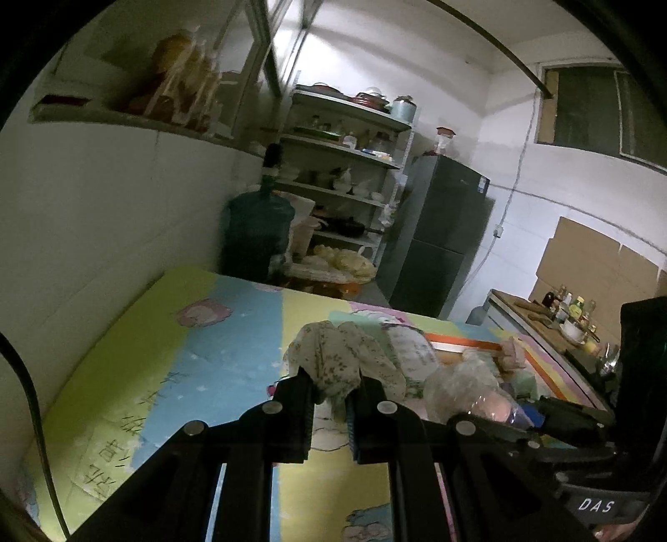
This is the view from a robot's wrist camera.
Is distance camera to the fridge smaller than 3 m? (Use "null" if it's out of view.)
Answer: yes
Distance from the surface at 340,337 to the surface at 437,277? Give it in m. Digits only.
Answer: 2.213
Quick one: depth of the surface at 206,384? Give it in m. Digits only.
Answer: 0.236
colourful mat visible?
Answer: yes
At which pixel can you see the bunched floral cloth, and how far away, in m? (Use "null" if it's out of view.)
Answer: 334,355, 0.103 m
